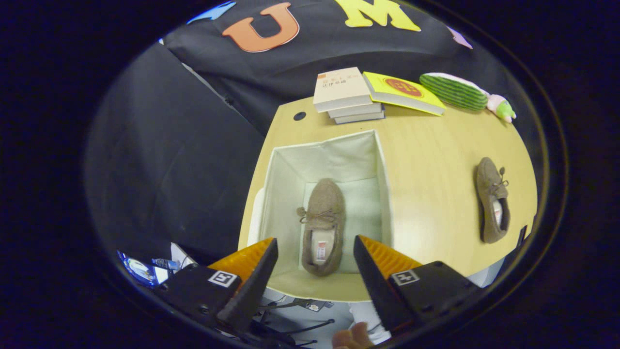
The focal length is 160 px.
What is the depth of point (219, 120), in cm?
70.3
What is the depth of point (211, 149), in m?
0.70
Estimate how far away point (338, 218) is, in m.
0.33
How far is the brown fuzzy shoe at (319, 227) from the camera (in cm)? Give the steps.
Actual size ≈ 8.5 cm
Opposite edges: (304, 228), (343, 226)
Size in the image = √((343 − 304)² + (228 − 226)²) = 39 px
Distance = focal length × actual size ÷ size in the image = 160 × 8.5 ÷ 39 = 34.9 cm
